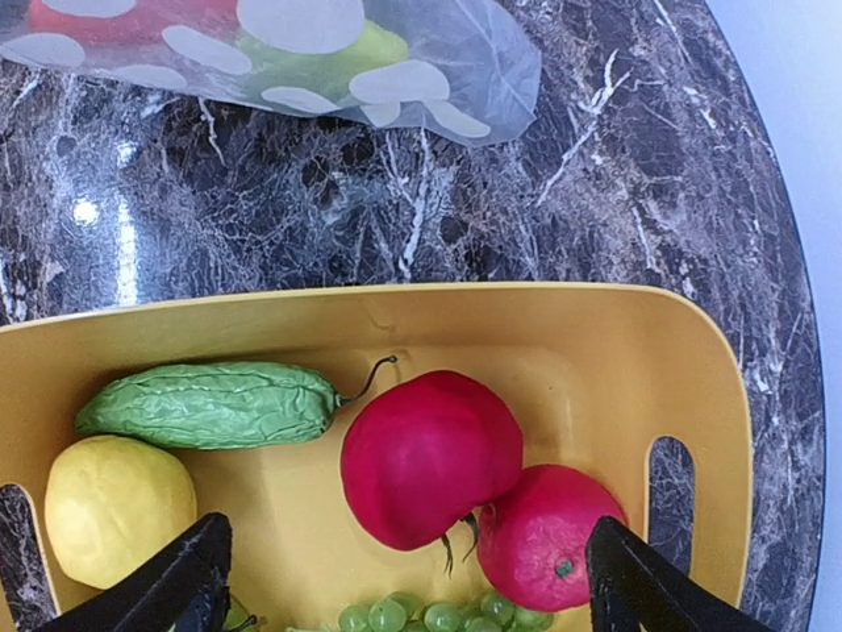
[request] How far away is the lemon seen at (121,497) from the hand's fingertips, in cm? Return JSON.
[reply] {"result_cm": 12.8}
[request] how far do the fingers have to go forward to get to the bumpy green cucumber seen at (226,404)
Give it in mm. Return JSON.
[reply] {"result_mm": 84}
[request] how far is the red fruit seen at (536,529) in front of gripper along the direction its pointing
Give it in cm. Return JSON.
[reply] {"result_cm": 5.6}
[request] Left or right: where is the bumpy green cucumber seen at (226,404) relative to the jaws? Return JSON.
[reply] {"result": "left"}
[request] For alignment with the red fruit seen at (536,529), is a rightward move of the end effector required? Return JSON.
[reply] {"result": true}
